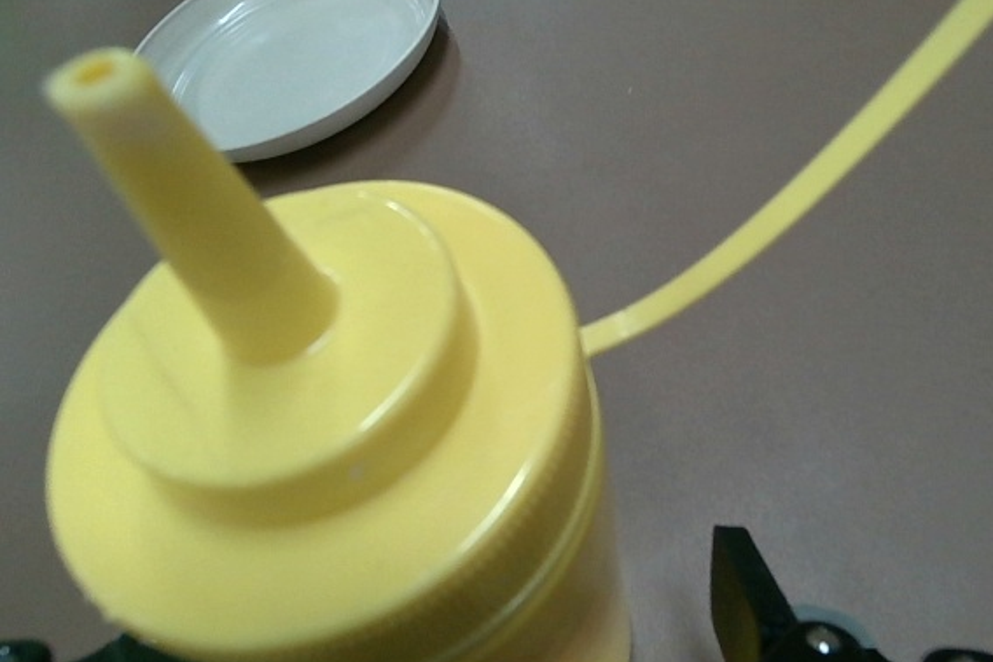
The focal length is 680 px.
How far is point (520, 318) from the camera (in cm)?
8.9
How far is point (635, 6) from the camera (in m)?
0.379
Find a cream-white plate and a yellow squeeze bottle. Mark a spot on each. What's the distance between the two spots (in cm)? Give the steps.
Cream-white plate: at (298, 42), depth ≈ 41.8 cm
Yellow squeeze bottle: at (327, 470), depth ≈ 7.4 cm
Gap across the image ≈ 22.5 cm
Depth gap = 41.8 - 7.4 = 34.4 cm
Total distance = √(gap across the image² + depth gap²) = √(22.5² + 34.4²) = 41.1 cm
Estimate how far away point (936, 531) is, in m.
0.202
